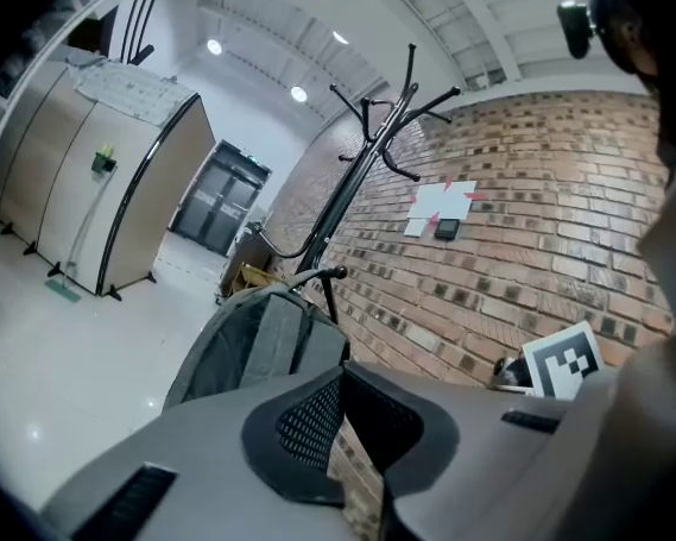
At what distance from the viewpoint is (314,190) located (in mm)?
2132

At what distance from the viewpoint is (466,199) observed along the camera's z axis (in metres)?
0.597

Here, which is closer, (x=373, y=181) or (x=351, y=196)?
(x=351, y=196)

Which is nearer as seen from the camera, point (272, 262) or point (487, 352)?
point (487, 352)

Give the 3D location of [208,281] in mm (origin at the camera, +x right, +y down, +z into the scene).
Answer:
(-1987, 145, 2405)

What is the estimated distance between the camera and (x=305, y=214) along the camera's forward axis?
77.63 inches

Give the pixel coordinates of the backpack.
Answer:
(250,346)

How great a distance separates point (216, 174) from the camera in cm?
361.3

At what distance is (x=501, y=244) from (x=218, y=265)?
13.829 feet

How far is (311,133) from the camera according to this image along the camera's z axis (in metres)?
4.545

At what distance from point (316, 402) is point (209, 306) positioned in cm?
230.6

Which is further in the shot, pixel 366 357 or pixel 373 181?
pixel 373 181

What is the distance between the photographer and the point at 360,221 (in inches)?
42.91

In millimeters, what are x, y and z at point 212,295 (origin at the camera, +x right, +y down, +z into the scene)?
(-1676, 317, 2088)

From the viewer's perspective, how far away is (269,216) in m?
3.979

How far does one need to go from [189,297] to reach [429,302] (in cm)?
230.3

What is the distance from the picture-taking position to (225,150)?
11.640ft

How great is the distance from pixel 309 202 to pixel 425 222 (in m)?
1.636
